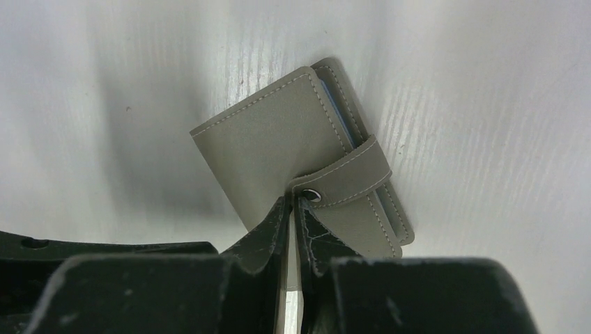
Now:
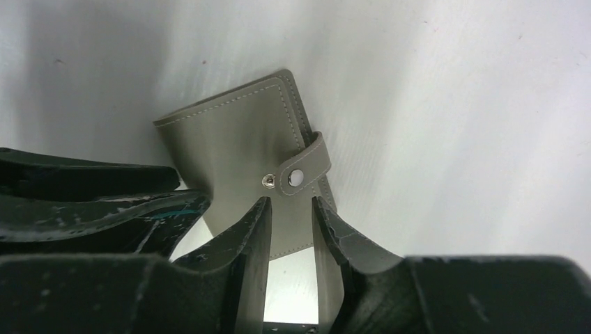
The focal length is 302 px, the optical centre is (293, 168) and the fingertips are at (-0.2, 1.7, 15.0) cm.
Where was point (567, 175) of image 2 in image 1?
out of view
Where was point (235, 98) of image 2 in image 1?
[262, 96]
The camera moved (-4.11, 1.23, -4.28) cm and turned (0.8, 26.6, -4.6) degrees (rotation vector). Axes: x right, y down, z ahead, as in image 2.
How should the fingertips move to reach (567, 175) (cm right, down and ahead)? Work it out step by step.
Match in image 1: out of view, so can't triangulate
Depth by eye ≈ 26.2 cm
Right of the camera ≈ 24.0 cm
Down from the camera ≈ 0.6 cm
From the fingertips = (right, down, depth) - fingertips = (24.0, 0.6, 26.2) - (-0.2, 1.7, 15.0) = (24.2, -1.1, 11.2) cm
Is that point where the fingertips would close? no
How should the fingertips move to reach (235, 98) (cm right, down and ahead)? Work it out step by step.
Match in image 1: (262, 96)
Lens distortion: small
Without the rotation = (262, 96) rotated by (-0.8, -26.6, 4.6) degrees = (109, 80)
Parallax in x = 109 - 235 = -126 px
Pixels from centre = 109 - 293 = -184 px
Depth = (focal length × move right - pixels from centre × move ahead) / parallax = (302 × (-4.11) - (-184) × (-4.28)) / (-126) = (-1241.22 - 787.52) / (-126) = -2028.74 / (-126) = 16.1 cm
Right of the camera = (x - centre x) × depth / focal length = (235 - 293) × 16.1 / 302 = -3.1 cm
Down from the camera = (y - centre y) × depth / focal length = (98 - 168) × 16.1 / 302 = -3.7 cm
From the fingertips = (right, down, depth) - fingertips = (-3.1, -3.7, 16.1) - (-0.2, 1.7, 15.0) = (-2.9, -5.4, 1.1) cm
Is that point where the fingertips would close? no
